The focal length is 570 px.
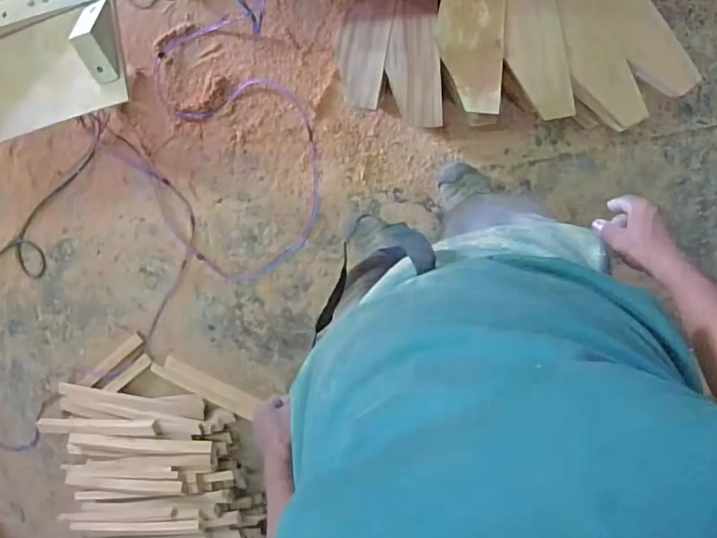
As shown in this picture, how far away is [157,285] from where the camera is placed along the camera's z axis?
1493mm

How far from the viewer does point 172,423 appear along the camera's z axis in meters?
1.483

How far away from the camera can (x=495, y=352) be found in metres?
0.317

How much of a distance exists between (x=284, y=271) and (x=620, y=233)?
3.196ft

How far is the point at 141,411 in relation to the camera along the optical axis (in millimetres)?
1522

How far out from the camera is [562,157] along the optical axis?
1.308 meters

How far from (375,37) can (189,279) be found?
826 millimetres

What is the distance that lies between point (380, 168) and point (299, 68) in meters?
0.316

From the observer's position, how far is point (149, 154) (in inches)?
56.01

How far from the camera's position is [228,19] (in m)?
1.326

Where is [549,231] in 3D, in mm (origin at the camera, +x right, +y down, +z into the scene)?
(207, -38, 593)

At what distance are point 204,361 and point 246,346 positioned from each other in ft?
0.451

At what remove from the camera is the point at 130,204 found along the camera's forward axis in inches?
57.63

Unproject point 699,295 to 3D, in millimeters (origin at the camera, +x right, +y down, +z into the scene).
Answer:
(332, 35, 486)

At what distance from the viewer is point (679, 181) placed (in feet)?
4.217

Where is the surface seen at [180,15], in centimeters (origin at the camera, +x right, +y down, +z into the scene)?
(-47.9, -64.2, 132.8)
